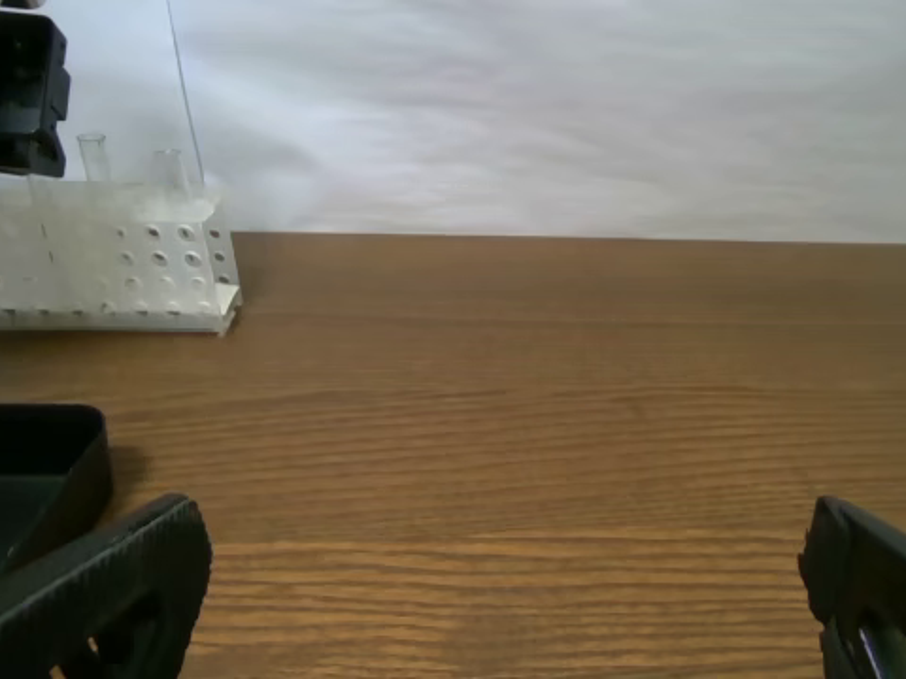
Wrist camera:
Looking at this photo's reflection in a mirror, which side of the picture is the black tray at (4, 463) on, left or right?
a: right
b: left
a
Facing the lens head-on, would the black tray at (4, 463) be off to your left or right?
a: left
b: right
b
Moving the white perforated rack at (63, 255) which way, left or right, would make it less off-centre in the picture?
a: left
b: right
b
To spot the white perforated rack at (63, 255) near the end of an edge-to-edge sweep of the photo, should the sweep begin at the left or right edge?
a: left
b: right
b
